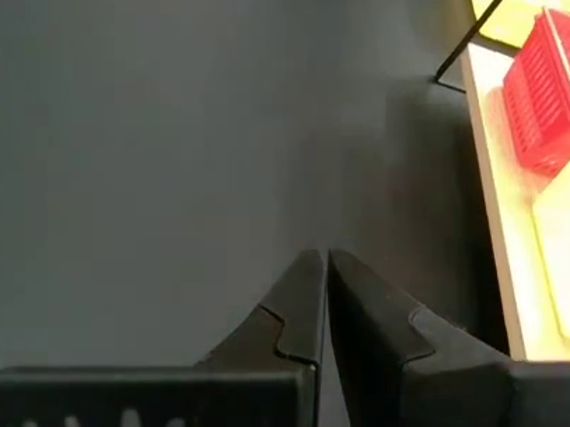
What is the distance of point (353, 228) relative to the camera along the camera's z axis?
0.993 ft

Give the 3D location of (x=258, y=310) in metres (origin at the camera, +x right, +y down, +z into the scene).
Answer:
(-0.004, 0.016, 0.076)

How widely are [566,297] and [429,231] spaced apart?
95mm

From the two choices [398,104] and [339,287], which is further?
[398,104]

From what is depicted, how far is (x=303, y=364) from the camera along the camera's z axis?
0.059 m

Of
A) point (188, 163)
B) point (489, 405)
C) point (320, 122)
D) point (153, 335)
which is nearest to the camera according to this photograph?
point (489, 405)

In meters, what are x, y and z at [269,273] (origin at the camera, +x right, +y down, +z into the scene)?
(-0.009, 0.035, 0.269)

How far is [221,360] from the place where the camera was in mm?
59

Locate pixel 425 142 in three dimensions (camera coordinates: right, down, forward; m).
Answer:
(0.113, -0.058, 0.365)

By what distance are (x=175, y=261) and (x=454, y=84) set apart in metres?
0.305

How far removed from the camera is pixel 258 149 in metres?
0.311

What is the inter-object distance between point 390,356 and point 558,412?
27 millimetres

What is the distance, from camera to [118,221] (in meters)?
0.257

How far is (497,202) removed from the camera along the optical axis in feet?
0.979

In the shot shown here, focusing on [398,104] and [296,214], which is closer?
[296,214]

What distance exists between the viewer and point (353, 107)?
360 millimetres

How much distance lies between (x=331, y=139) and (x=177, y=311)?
6.62 inches

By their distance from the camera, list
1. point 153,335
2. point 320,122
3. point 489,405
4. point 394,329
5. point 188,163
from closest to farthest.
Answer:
point 489,405 → point 394,329 → point 153,335 → point 188,163 → point 320,122

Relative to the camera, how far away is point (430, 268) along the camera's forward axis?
30.6 centimetres

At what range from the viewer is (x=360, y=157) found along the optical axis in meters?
0.336

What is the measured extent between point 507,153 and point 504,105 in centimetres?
4.9

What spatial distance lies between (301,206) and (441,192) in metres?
0.117

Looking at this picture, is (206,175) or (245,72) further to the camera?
(245,72)
